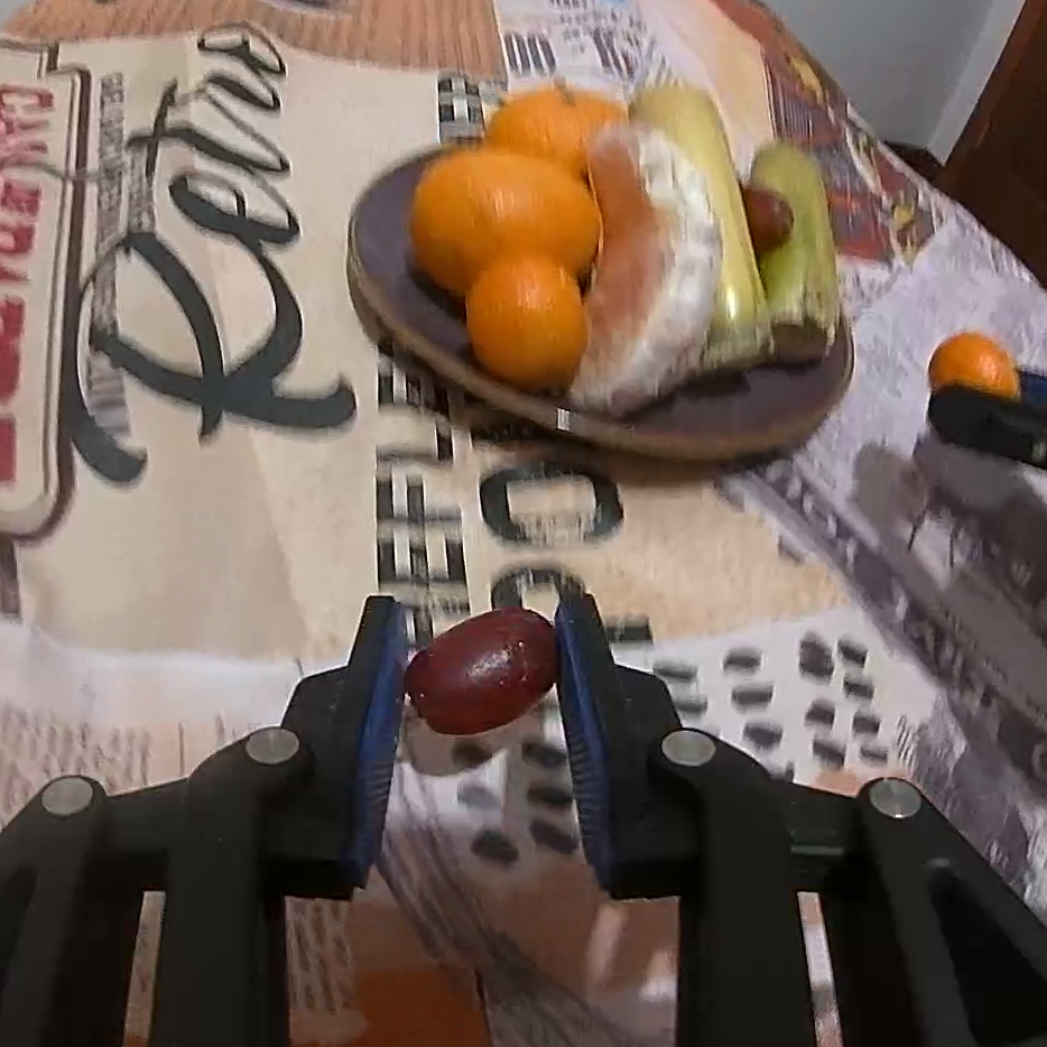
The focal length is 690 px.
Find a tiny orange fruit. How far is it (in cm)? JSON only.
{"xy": [524, 307], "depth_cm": 18.1}
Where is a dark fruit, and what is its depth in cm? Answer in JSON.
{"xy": [485, 672], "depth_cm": 12.1}
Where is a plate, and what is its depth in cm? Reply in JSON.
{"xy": [766, 409], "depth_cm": 21.1}
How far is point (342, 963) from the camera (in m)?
0.111
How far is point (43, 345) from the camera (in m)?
0.199
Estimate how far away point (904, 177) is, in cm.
38.5
